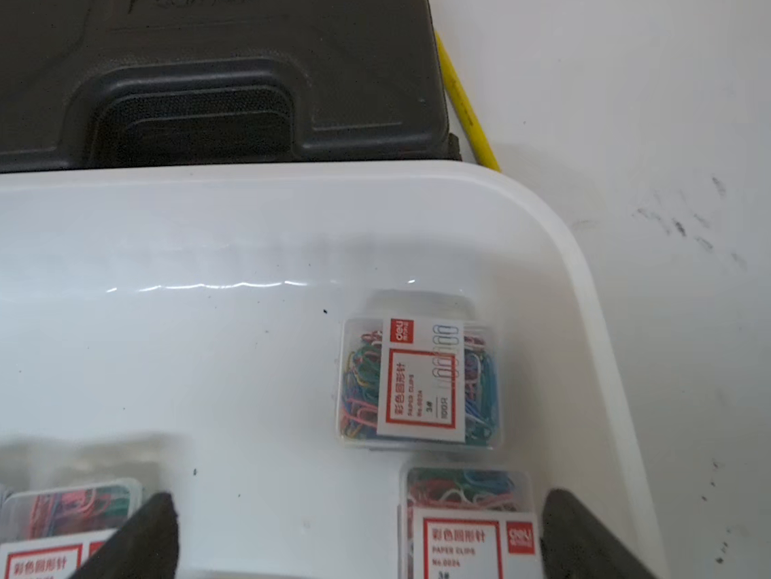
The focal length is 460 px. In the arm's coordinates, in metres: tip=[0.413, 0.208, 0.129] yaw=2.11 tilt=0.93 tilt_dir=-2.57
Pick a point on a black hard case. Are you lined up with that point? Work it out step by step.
Black hard case: at (200, 39)
Going straight down, the gripper lands at: (365, 514)
Gap right in the picture ~ -0.080 m
Gap up in the picture ~ 0.191 m
Picture right, in the arm's axes = (cos(yaw), sin(yaw)) = (cos(2.11), sin(2.11)) = (-0.513, 0.858)
Picture up, in the arm's axes = (-sin(yaw), cos(yaw)) = (-0.858, -0.513)
Move = gap right * picture right + gap up * picture up = -0.080 * (-0.513, 0.858) + 0.191 * (-0.858, -0.513) = (-0.123, -0.167) m
Goal = tip + move = (0.413, 0.208) + (-0.123, -0.167) = (0.290, 0.041) m
Length of the move = sqrt((-0.123)**2 + (-0.167)**2) = 0.207 m
Lined up (within 0.02 m)? 0.207 >= 0.02, so no
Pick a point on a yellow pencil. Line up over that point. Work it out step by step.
Yellow pencil: at (463, 101)
Going straight down, the gripper lands at: (365, 514)
Gap right in the picture ~ 0.059 m
Gap up in the picture ~ 0.210 m
Picture right, in the arm's axes = (cos(yaw), sin(yaw)) = (cos(2.11), sin(2.11)) = (-0.513, 0.858)
Picture up, in the arm's axes = (-sin(yaw), cos(yaw)) = (-0.858, -0.513)
Move = gap right * picture right + gap up * picture up = 0.059 * (-0.513, 0.858) + 0.210 * (-0.858, -0.513) = (-0.210, -0.057) m
Goal = tip + move = (0.413, 0.208) + (-0.210, -0.057) = (0.203, 0.151) m
Length of the move = sqrt((-0.210)**2 + (-0.057)**2) = 0.218 m
Lined up before the move (within 0.02 m)? 0.218 >= 0.02, so no
